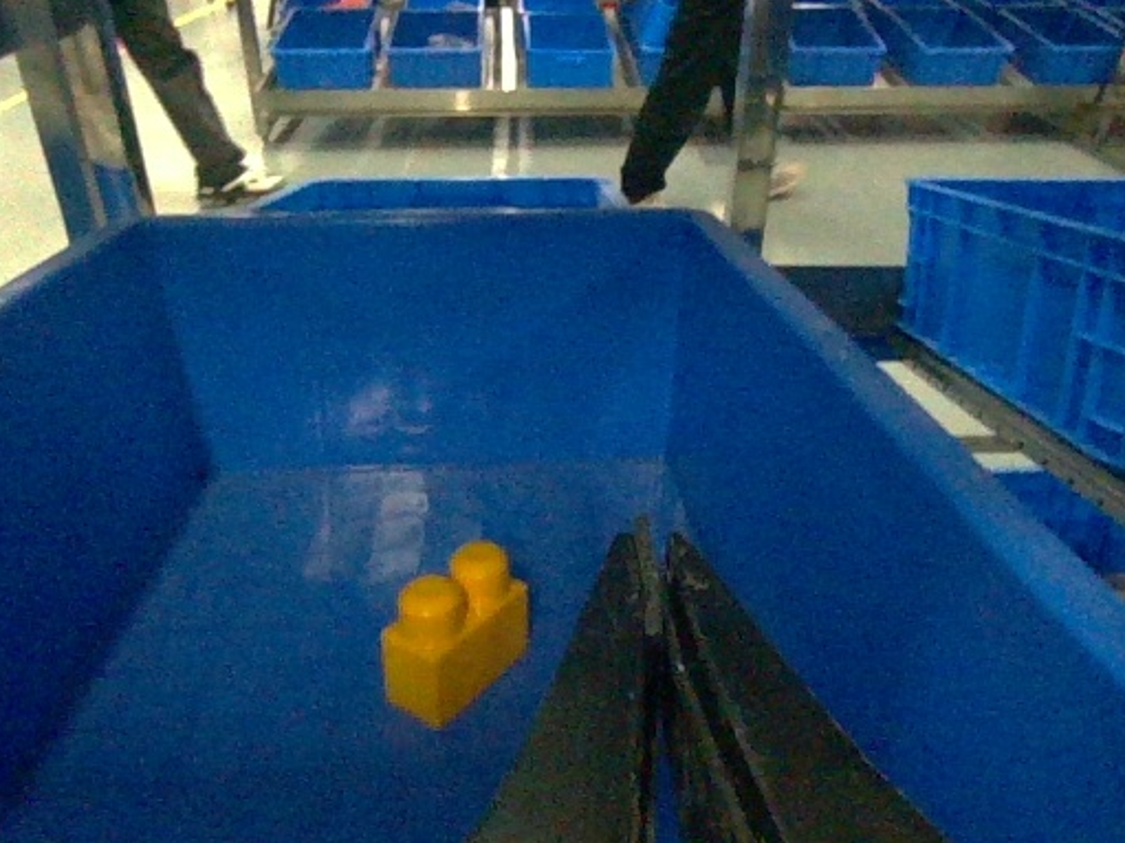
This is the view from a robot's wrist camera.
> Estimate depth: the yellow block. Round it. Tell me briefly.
Estimated at 37 cm.
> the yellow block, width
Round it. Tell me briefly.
About 7 cm, judging by the image.
